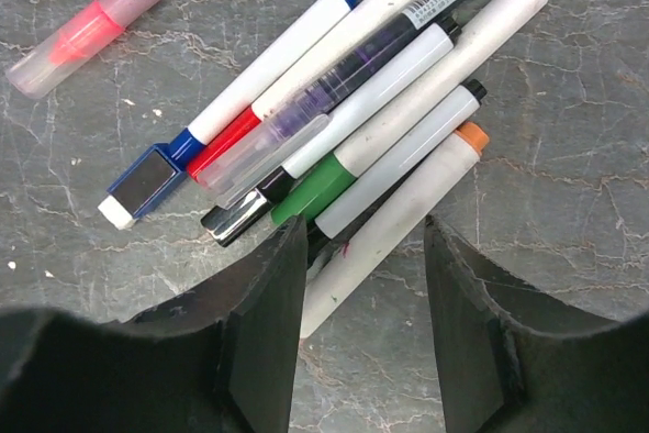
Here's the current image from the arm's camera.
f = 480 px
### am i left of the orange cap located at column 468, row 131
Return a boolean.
True

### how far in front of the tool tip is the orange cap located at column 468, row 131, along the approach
2.8 centimetres ahead.

